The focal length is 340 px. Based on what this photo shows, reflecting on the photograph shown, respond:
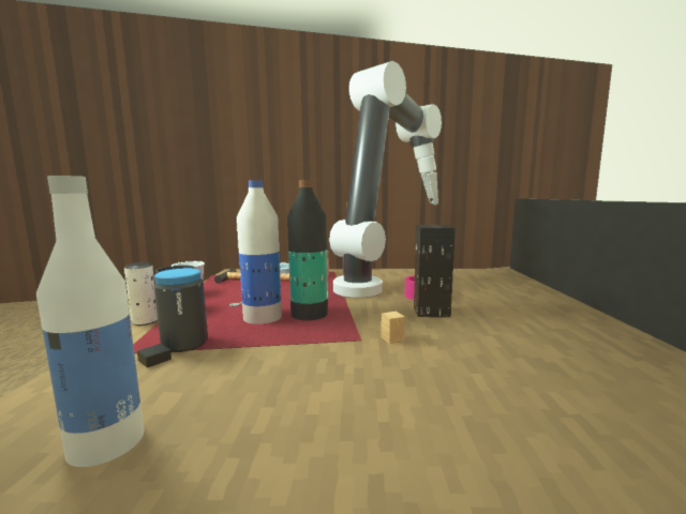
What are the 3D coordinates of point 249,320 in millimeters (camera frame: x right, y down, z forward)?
(-208, 141, 762)

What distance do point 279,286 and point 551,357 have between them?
21.55 inches

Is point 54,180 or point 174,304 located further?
point 174,304

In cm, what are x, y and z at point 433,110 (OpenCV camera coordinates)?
(30.5, -49.3, 115.8)

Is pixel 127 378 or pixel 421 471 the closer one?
pixel 421 471

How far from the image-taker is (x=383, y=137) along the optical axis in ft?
3.094

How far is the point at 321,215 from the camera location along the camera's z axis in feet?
2.457

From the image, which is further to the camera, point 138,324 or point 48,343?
point 138,324

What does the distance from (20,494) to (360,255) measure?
73.0cm

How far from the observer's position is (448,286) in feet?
2.543

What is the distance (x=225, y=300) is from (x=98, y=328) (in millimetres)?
588

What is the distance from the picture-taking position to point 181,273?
24.55 inches

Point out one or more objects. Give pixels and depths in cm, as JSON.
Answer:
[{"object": "box", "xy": [433, 270], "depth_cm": 77.1}, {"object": "block", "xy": [392, 327], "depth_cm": 64.8}, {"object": "bottle", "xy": [308, 256], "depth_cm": 74.8}]

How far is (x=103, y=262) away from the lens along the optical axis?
1.178ft

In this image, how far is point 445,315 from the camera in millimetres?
788

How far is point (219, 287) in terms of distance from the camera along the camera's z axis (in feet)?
3.481

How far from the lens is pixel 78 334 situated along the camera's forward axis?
1.112ft

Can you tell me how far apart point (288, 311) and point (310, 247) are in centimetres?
18.9
